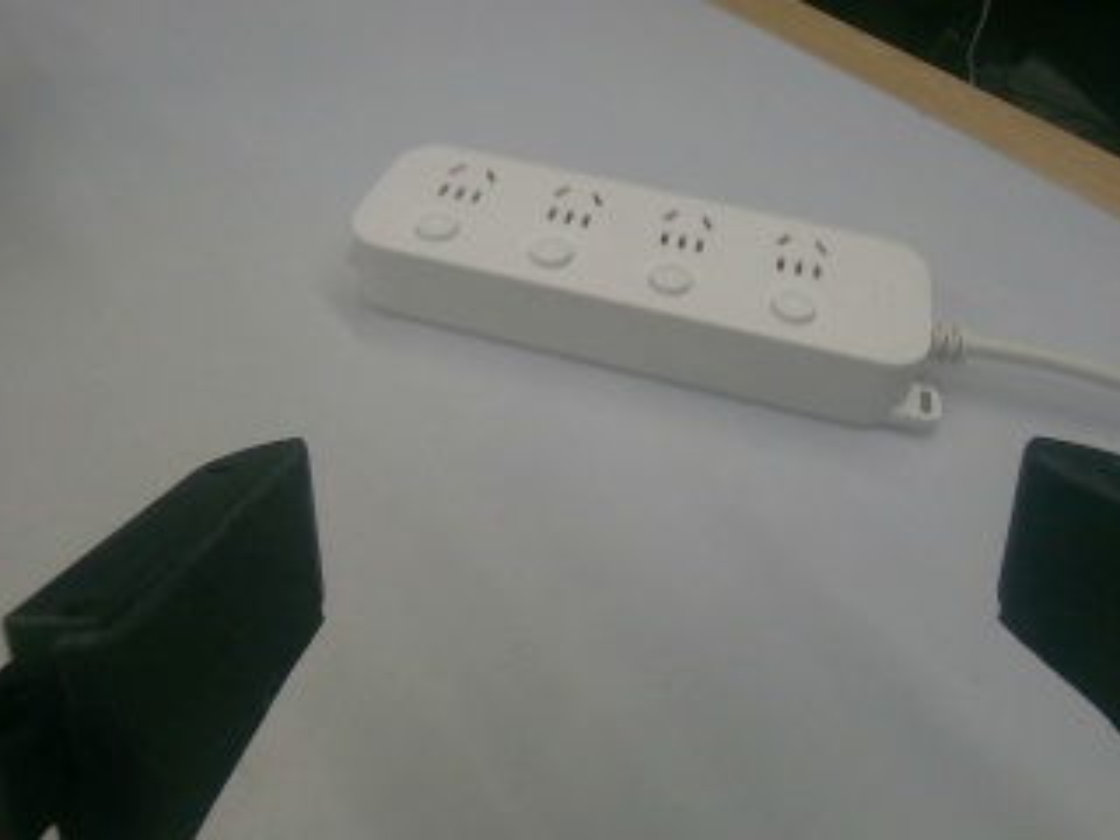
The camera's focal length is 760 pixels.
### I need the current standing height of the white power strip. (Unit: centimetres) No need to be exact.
3 cm

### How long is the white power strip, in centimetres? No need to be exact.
20 cm

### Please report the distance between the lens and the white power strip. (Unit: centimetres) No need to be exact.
25 cm

